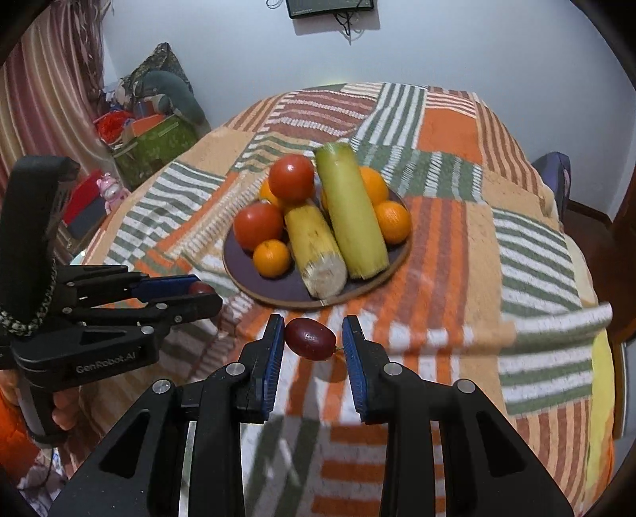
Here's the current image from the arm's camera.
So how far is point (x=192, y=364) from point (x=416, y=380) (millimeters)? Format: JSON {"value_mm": 166}
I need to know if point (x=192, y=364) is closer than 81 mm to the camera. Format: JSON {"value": false}
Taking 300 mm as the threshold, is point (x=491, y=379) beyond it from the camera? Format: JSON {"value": false}
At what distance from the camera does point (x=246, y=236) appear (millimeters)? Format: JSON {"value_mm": 227}
